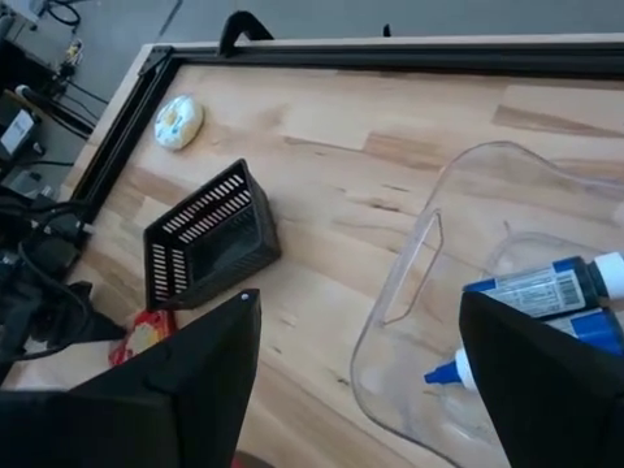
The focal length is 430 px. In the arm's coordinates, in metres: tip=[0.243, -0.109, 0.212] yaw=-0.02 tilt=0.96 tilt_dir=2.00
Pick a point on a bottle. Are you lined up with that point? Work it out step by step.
Bottle: at (554, 290)
Where the gripper would land if lowered straight down: (518, 398)
Error right in the picture ≈ 0.038 m
Error up in the picture ≈ 0.056 m
Picture right, in the arm's axes = (cos(yaw), sin(yaw)) = (cos(-0.02), sin(-0.02)) = (1.000, -0.020)
Picture up, in the arm's axes = (-sin(yaw), cos(yaw)) = (0.020, 1.000)
Move = error right × picture right + error up × picture up = 0.038 × (1.000, -0.020) + 0.056 × (0.020, 1.000) = (0.039, 0.055) m
New position = tip + move = (0.243, -0.109) + (0.039, 0.055) = (0.282, -0.054) m
Length of the move = √(0.039² + 0.055²) = 0.067 m
Lined up (within 0.02 m)? 0.067 ≥ 0.02, so no
